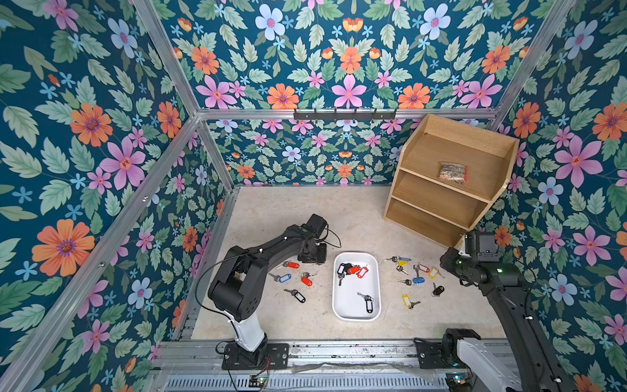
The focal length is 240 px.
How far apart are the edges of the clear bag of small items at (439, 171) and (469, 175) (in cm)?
9.7
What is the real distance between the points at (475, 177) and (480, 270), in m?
0.402
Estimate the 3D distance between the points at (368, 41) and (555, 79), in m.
0.585
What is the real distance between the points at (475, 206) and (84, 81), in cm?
121.5
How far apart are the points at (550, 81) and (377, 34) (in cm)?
56.1
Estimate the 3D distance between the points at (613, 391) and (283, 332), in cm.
88.3
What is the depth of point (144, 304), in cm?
72.9
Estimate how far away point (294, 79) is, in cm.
86.0
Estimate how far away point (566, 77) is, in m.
0.700
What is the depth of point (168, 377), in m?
0.723
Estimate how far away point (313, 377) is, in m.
0.722
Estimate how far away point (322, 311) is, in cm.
84.3
